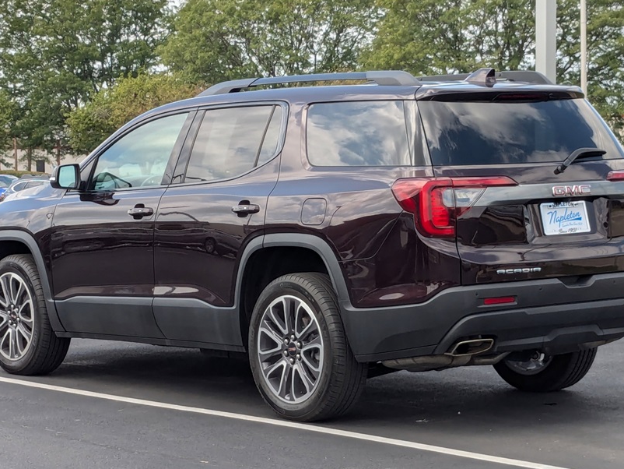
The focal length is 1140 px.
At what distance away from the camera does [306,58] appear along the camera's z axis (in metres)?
64.1

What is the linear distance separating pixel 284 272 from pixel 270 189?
531mm

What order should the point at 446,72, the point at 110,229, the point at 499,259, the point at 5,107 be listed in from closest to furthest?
1. the point at 499,259
2. the point at 110,229
3. the point at 446,72
4. the point at 5,107

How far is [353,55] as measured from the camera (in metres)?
65.0

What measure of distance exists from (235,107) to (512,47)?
43947 mm

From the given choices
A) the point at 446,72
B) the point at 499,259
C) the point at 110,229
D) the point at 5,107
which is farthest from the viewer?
the point at 5,107

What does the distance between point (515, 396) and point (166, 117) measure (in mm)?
3016

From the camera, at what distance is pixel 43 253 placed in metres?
8.29

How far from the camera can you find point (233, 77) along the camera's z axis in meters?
65.0

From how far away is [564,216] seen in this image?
21.2 feet

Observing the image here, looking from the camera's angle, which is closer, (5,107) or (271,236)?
(271,236)

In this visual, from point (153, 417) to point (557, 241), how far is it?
2.66 meters

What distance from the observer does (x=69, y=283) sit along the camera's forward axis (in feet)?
26.6

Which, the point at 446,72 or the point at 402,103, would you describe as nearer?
the point at 402,103

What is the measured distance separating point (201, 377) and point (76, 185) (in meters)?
1.66

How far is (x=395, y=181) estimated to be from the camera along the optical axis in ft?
20.6

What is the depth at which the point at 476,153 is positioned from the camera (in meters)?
6.37

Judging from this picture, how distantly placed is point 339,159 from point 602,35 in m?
42.6

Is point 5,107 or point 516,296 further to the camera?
point 5,107

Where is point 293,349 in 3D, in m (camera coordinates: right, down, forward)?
(-0.11, 0.68, 6.73)

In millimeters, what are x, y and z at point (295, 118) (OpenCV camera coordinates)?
(-102, -713, 7018)

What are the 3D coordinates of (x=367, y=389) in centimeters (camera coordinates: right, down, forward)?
(39, 107, 789)

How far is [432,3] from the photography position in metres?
50.4
